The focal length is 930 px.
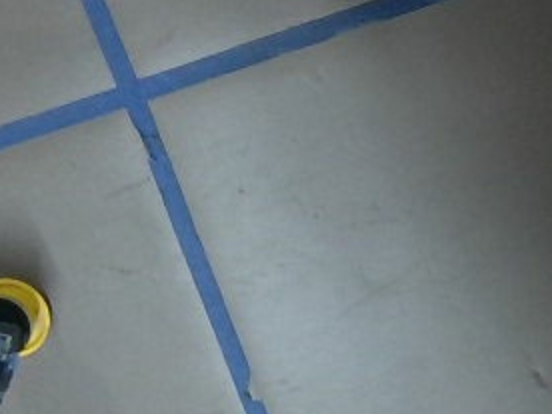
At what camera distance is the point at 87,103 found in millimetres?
432

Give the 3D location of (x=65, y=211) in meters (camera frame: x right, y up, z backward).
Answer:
(-0.099, -0.002, -0.446)

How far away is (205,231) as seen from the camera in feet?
1.457

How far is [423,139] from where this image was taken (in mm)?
427

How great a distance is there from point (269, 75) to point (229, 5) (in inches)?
1.41

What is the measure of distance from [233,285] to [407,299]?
84mm

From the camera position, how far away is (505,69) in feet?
1.366

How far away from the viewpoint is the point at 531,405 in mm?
455

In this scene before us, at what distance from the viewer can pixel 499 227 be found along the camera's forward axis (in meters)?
0.435

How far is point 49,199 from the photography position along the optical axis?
44.5cm

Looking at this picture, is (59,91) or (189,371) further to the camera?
(189,371)

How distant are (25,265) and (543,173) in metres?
0.249

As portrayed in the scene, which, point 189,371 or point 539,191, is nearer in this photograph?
point 539,191

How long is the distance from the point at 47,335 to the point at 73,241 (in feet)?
0.163

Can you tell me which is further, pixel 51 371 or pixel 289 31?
pixel 51 371

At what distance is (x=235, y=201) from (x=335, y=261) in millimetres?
56

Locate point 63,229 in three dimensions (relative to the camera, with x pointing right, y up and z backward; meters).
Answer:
(-0.100, -0.010, -0.448)

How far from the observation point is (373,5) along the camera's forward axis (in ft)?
1.356

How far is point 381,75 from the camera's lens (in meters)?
0.421

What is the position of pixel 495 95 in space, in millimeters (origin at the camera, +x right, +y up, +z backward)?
(101, 52, -420)

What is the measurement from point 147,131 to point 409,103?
0.398ft
